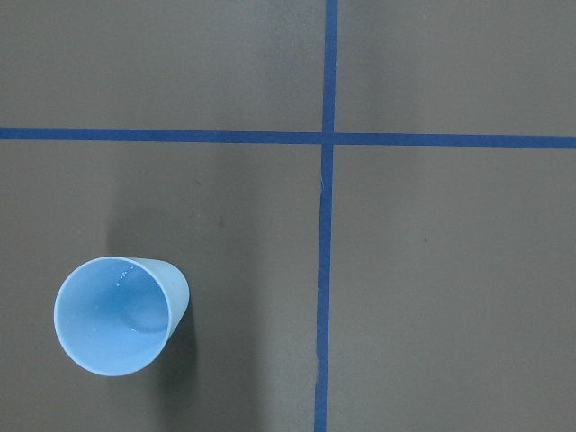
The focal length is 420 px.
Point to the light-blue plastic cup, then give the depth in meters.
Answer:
(112, 315), 0.333 meters

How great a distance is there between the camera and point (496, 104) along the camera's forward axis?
0.34 meters

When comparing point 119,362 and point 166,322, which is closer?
point 119,362

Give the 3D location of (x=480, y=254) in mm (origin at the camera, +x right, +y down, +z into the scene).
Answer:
(160, 33, 346)

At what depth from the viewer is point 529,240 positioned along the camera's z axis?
13.58 inches

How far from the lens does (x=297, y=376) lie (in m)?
0.35

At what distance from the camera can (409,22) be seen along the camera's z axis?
0.35 meters

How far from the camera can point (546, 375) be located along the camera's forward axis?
34.4cm

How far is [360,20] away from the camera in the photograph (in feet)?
1.14

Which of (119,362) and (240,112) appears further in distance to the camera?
(240,112)

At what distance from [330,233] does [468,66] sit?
18.1cm

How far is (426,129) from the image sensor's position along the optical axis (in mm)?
347

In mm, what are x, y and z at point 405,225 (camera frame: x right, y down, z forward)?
(98, 9, 347)

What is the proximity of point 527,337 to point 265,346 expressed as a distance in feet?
0.72

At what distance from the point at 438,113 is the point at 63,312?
323 mm

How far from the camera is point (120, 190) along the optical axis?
0.35 meters

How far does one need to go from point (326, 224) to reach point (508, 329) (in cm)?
17.5
